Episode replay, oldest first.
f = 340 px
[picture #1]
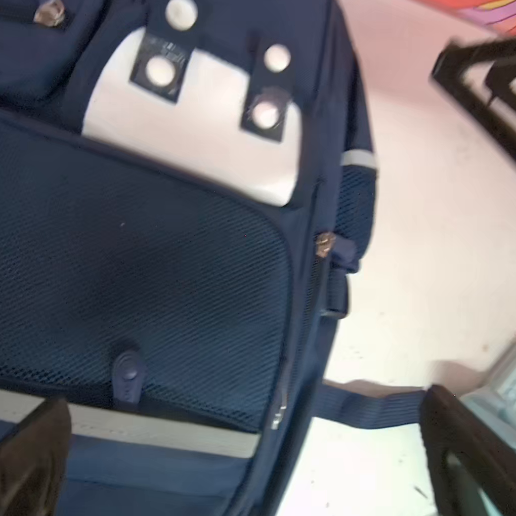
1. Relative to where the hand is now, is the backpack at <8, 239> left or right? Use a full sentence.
Aligning the TCP with the backpack at <8, 239> requires a shift to the left.
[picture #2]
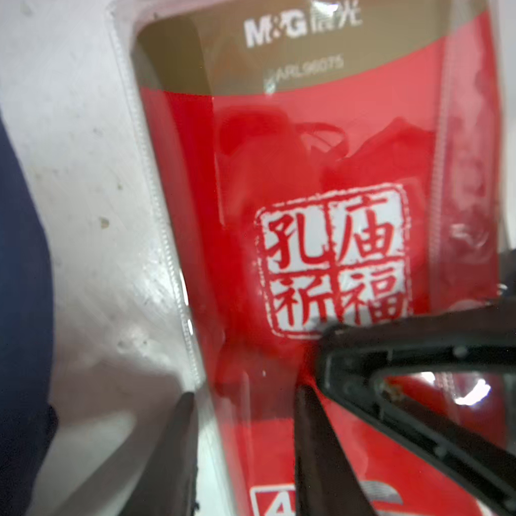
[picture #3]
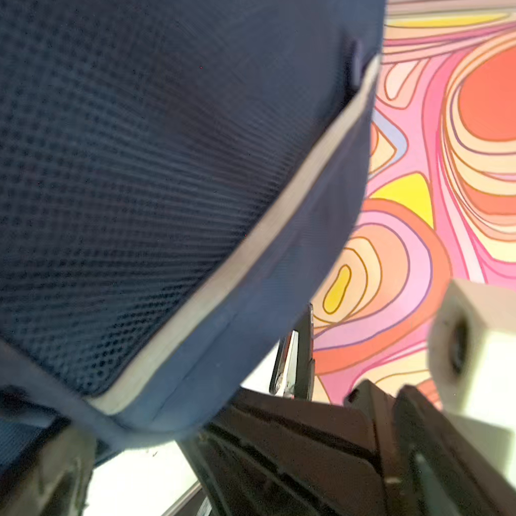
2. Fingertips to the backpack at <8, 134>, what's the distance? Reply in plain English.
Straight-line range from the fingertips to the backpack at <8, 134>: 84 millimetres.
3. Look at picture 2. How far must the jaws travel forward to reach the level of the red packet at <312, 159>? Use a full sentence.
The gripper's remaining advance to be level with the red packet at <312, 159> is 19 millimetres.
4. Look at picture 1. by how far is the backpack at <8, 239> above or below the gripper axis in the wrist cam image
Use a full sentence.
Relative to where the jaws point in the wrist view, the backpack at <8, 239> is 20 millimetres up.
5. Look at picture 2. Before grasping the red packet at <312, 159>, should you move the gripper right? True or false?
True
